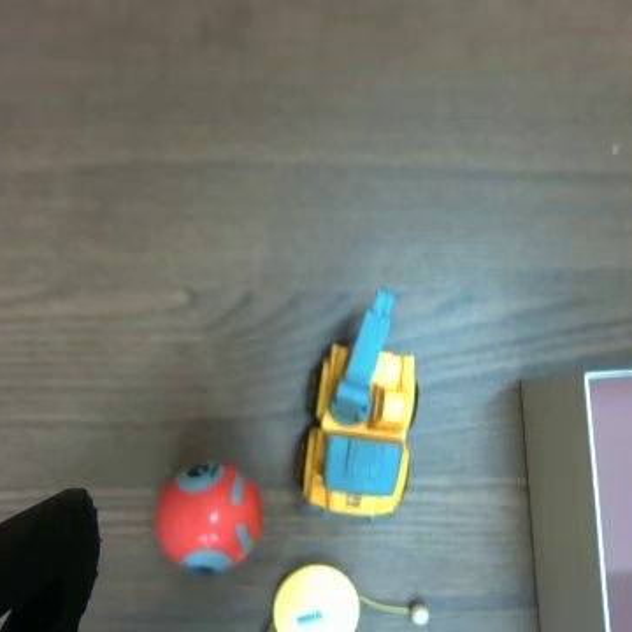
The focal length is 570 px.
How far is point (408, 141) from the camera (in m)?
0.398
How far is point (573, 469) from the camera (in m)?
0.305
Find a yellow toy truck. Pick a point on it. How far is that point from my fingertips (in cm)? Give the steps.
Where the fingertips would meet: at (373, 519), depth ≈ 9.5 cm
Yellow toy truck: at (353, 455), depth ≈ 29.3 cm
Ahead = object depth - fingertip depth = 29.3 - 9.5 = 19.8 cm
Right of the fingertips ≈ -1.2 cm
Down from the fingertips ≈ 3.7 cm
Distance = √(ahead² + right² + down²) = √(19.8² + (-1.2)² + 3.7²) = 20.2 cm
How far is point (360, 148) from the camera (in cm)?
39.3
